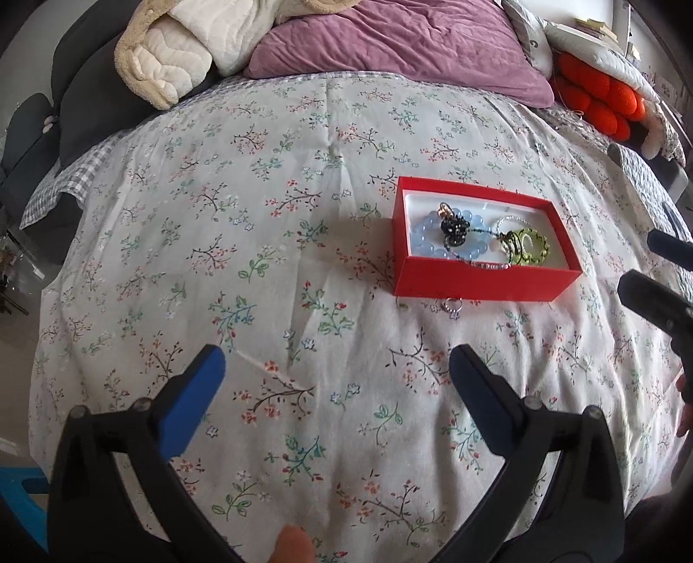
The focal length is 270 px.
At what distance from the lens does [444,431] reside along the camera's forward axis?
16.0 centimetres

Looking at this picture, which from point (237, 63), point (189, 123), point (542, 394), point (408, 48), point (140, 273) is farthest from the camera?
point (237, 63)

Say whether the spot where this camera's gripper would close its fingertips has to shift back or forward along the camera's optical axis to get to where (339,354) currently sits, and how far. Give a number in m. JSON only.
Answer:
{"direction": "forward", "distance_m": 0.064}

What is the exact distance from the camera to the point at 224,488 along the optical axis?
0.13 metres

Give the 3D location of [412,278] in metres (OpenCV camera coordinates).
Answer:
(0.060, 0.005, 0.200)

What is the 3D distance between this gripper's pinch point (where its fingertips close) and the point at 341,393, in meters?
0.07

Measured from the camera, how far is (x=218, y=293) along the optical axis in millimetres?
225

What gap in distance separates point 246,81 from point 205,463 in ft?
2.36

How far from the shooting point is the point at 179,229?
276mm

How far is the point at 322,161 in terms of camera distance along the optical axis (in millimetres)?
315

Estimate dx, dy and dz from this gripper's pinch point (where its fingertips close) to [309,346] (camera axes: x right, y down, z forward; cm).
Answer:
(-1.9, 2.1, 6.6)

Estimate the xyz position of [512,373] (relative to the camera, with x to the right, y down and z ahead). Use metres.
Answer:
(0.150, 0.086, 0.176)

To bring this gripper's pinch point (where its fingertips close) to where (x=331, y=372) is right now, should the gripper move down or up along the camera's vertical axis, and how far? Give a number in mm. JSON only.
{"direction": "down", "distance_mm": 39}

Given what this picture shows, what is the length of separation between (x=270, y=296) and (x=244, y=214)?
0.362 ft

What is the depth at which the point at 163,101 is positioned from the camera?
16.73 inches

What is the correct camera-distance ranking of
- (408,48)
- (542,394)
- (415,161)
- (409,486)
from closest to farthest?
1. (409,486)
2. (542,394)
3. (415,161)
4. (408,48)

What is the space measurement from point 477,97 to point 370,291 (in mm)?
485

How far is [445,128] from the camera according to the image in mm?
340

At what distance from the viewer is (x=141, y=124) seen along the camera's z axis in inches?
19.12

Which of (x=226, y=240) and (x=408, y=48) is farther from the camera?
(x=408, y=48)

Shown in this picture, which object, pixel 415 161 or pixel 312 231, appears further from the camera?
pixel 415 161

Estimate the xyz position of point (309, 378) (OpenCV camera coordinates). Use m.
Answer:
(-0.019, 0.077, 0.184)

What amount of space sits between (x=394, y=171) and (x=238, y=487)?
351 mm

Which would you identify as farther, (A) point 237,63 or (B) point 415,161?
(A) point 237,63

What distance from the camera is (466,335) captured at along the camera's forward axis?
0.20 metres

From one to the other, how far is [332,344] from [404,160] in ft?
0.81

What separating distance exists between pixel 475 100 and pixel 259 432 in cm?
59.2
